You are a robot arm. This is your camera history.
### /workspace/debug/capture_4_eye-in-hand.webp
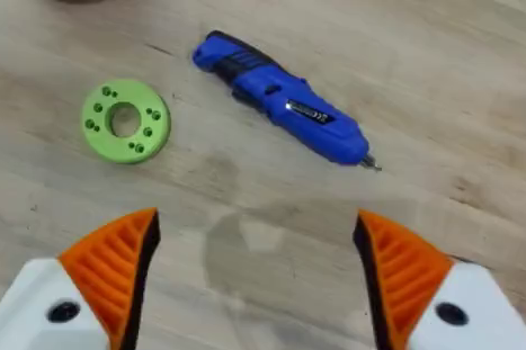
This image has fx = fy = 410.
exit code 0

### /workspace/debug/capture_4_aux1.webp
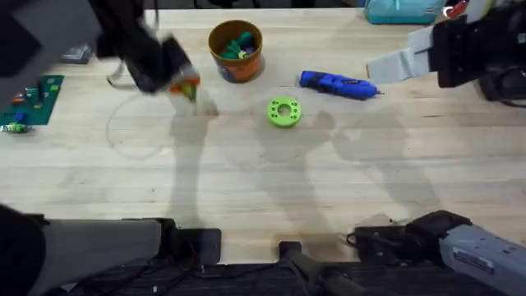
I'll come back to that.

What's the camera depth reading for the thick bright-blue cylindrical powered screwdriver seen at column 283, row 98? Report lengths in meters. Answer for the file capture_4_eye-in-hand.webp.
0.407 meters
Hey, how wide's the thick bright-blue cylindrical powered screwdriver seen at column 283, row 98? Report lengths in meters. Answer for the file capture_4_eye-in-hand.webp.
0.052 meters
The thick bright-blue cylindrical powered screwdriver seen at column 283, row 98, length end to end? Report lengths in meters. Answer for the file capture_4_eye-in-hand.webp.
0.218 meters
